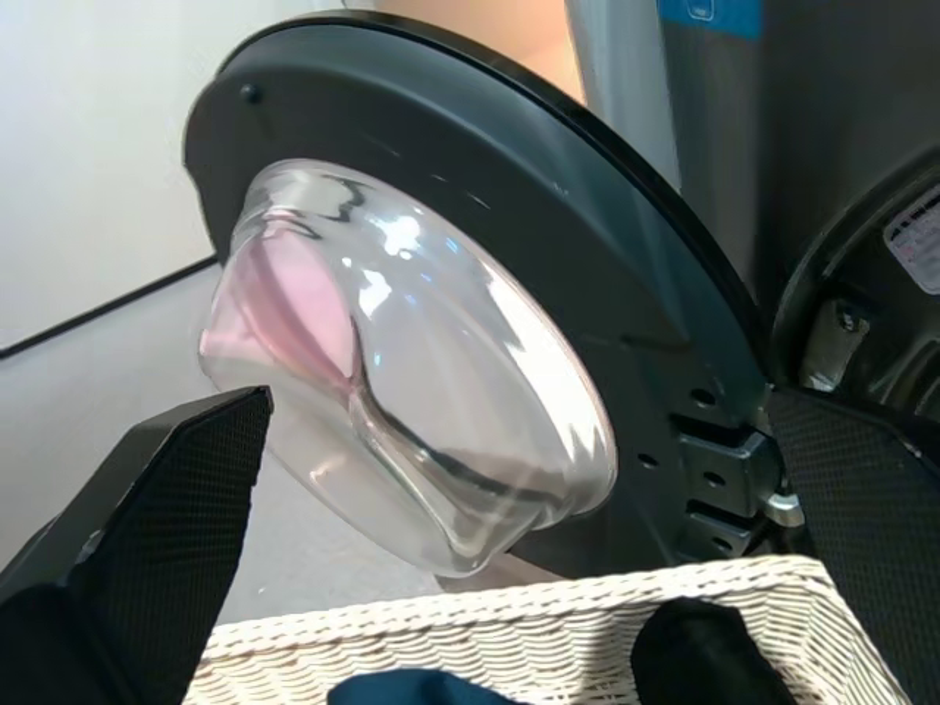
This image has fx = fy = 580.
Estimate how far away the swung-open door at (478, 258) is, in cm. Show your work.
True size ≈ 25.2 cm
Opposite edges: (460, 40), (502, 548)
Apparent size = √((502 - 460)² + (548 - 40)²) = 510 px
Distance from the camera = focal length · true size / apparent size = 580 · 25.2 / 510 = 28.7 cm
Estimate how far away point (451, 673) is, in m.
0.32
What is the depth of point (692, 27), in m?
0.20
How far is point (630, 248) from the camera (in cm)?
21.6
